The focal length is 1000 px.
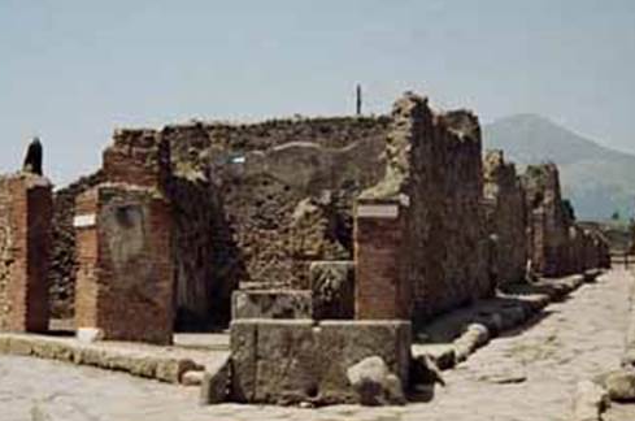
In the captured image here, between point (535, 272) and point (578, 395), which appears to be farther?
point (535, 272)

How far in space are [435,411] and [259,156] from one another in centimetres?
1381

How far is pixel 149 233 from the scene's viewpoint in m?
13.9

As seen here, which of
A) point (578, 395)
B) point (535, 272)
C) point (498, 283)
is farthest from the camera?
point (535, 272)

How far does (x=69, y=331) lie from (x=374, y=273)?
19.0 feet

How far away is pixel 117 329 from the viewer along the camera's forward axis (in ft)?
45.7

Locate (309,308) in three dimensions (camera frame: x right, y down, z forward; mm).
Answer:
(-83, 1037, 10526)

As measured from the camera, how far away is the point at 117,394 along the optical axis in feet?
32.4

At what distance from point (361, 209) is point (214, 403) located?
17.2ft

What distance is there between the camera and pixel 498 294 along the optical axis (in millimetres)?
23480

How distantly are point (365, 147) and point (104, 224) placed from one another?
27.7ft

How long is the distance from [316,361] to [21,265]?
26.0 feet

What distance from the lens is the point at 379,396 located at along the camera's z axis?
29.0 ft

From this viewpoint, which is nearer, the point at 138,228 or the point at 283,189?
the point at 138,228

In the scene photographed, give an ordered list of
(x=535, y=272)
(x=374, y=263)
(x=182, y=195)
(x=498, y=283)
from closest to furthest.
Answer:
(x=374, y=263), (x=182, y=195), (x=498, y=283), (x=535, y=272)

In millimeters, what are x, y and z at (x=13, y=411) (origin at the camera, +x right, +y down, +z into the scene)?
(-2701, 1782, 8782)

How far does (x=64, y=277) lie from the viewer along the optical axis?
69.3ft

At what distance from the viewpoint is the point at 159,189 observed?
15.7 m

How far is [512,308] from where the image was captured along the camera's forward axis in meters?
18.3

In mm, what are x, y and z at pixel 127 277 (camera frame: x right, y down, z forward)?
(-2649, 937, 13930)

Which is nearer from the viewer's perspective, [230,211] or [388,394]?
[388,394]

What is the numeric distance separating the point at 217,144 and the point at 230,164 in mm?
638

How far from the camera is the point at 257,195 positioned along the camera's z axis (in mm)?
21490
